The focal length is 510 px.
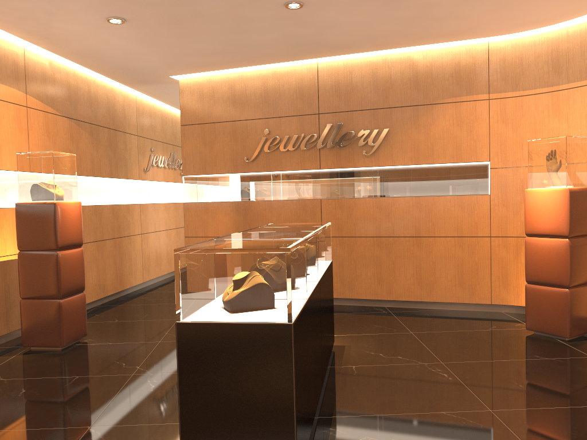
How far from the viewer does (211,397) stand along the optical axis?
2.58 metres

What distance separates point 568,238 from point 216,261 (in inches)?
151

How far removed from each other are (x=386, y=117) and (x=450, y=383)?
12.1ft

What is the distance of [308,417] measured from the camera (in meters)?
2.97

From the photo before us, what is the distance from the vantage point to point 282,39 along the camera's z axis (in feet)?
19.4

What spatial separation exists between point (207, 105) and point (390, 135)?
2.70 metres

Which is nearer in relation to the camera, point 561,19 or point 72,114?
point 561,19

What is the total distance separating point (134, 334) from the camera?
18.5 ft

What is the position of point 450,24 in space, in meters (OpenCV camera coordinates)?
(1.71, -2.13, 5.52)

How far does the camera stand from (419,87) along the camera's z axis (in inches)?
252

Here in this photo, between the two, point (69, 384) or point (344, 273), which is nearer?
point (69, 384)

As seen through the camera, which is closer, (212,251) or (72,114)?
(212,251)

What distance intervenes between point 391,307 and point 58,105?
4.99 metres

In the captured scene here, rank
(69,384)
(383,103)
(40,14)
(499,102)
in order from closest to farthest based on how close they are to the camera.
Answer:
(69,384), (40,14), (499,102), (383,103)

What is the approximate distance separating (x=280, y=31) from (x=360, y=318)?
3.44m

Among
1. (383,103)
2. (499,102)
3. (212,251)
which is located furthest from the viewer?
(383,103)

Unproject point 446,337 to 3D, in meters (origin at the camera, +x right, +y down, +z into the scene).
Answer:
(1.56, 1.21, 5.20)

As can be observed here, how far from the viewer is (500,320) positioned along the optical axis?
5.84m

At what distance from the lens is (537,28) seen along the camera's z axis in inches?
230

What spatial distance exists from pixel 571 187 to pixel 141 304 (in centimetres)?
565

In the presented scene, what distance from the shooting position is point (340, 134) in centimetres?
676

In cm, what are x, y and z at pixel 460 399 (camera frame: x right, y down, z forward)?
(119, 128, 363)

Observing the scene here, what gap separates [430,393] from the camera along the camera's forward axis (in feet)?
12.3
